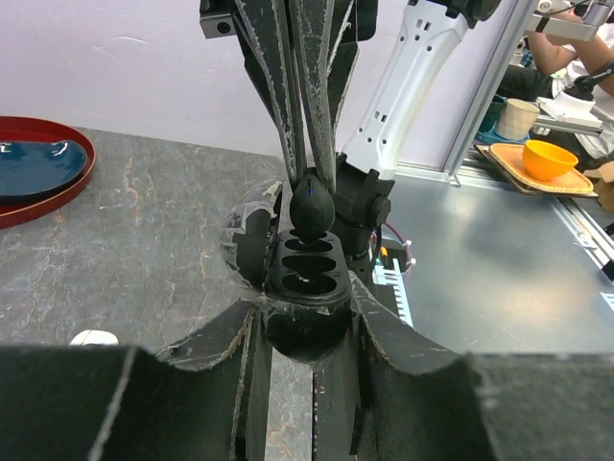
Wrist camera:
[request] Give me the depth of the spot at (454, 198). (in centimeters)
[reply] approx. 75.3 centimeters
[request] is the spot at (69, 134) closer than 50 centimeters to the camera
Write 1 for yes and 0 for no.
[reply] 0
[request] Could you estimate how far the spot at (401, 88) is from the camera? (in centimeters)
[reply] approx. 42.7 centimeters
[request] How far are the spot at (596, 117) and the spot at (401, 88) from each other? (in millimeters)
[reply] approx. 1083 millimeters
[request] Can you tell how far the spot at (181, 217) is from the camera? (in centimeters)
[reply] approx. 57.1 centimeters
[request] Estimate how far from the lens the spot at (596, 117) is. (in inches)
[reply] approx. 45.4 inches
